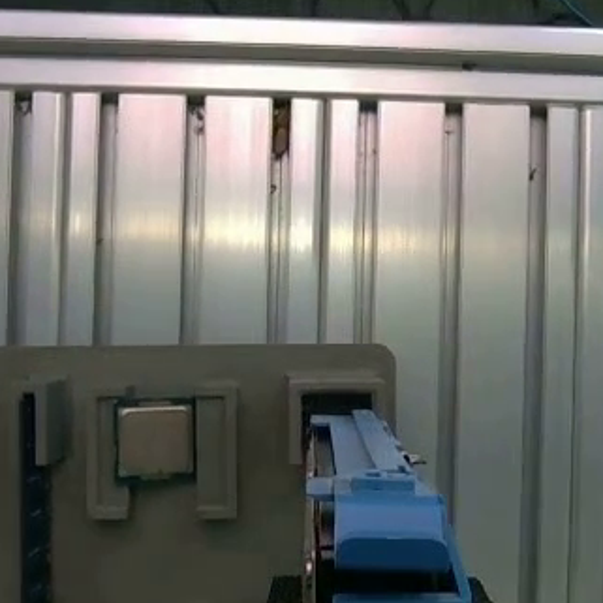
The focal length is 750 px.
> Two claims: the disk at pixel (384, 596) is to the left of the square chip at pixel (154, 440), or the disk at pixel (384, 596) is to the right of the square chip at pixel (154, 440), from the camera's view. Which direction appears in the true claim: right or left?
right
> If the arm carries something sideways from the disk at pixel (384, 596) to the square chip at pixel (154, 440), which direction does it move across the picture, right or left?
left
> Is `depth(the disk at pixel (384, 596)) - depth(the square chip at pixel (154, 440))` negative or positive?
negative
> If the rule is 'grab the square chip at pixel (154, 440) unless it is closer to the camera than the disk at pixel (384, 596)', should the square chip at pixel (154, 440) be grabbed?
yes
